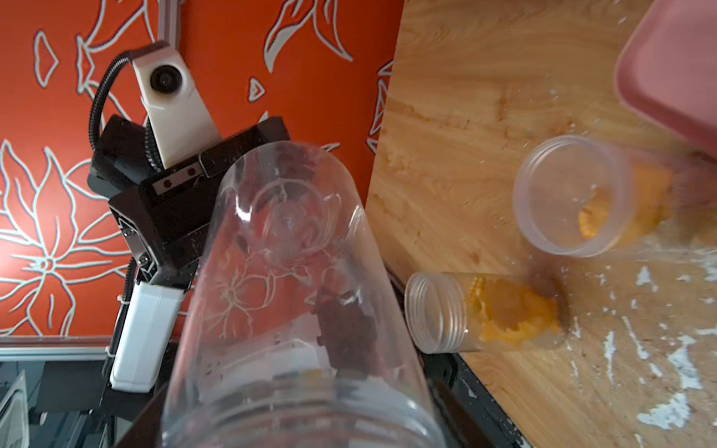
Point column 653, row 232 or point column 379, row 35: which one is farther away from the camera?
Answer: Point column 379, row 35.
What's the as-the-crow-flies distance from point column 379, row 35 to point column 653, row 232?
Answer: 62.6 cm.
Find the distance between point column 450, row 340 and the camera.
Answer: 32.6 cm.
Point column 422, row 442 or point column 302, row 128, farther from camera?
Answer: Point column 302, row 128.
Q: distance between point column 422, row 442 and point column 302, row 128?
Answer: 71.8 cm.
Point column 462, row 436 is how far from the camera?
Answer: 8.1 cm.
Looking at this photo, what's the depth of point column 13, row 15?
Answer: 50.5 cm.
